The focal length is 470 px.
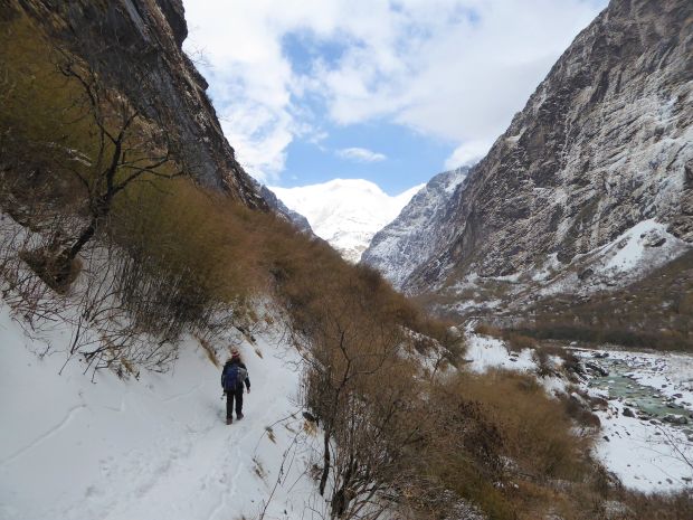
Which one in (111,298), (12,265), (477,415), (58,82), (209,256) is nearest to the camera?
(12,265)

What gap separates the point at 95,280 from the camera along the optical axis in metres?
8.03

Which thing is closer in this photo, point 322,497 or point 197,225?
point 322,497

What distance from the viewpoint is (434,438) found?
8570 mm

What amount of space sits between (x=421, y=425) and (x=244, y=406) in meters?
3.79

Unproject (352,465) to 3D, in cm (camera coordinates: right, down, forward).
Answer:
(10, 341, 784)

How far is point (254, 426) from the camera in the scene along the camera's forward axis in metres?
8.95

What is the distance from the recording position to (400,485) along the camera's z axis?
8203mm

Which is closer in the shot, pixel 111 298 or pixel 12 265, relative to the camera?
pixel 12 265

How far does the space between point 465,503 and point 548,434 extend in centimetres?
900

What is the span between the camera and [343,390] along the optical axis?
27.8 feet

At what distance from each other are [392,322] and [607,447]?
11.8m

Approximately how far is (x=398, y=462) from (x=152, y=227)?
6.24m

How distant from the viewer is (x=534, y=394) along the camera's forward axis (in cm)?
2470

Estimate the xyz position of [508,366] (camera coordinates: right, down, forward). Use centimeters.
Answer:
(1128, 741, 3297)

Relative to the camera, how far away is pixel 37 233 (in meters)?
6.96

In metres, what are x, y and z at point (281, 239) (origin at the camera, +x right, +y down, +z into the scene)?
(-3.44, -1.06, 24.83)

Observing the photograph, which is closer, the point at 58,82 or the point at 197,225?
the point at 58,82

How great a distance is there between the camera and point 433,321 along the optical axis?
111 feet

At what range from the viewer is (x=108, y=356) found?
6.77m

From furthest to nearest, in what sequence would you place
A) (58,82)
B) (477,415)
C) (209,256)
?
(477,415) → (209,256) → (58,82)

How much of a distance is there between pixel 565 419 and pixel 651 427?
7965 millimetres

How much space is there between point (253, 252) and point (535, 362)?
28.8 meters
